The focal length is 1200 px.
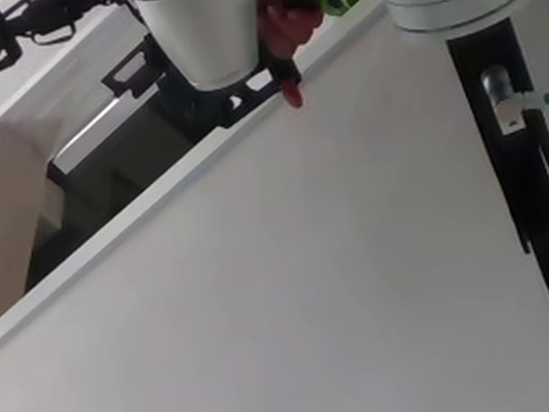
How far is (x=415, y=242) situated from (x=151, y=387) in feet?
0.76

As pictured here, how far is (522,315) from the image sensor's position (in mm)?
652

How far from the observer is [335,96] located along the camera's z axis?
0.89 meters

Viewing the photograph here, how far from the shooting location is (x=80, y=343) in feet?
3.13

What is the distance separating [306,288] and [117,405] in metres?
0.18

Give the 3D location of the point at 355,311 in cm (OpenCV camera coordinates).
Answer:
(5.0, 6.6, 75.0)

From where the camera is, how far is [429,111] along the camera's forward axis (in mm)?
801

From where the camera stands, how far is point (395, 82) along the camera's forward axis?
84.5cm

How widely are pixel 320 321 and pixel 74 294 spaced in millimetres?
298

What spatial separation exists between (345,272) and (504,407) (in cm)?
17.7

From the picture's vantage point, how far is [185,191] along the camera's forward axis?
96.4 centimetres

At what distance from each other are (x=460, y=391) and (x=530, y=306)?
0.06m

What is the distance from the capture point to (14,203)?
1280 mm

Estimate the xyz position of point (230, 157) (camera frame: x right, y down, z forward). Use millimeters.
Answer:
(-34, -38, 944)

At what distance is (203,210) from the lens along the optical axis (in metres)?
0.93

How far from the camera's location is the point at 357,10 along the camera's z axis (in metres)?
0.92

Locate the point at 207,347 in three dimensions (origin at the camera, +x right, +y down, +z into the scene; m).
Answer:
(-0.046, 0.097, 0.838)

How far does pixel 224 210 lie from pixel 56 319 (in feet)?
0.60
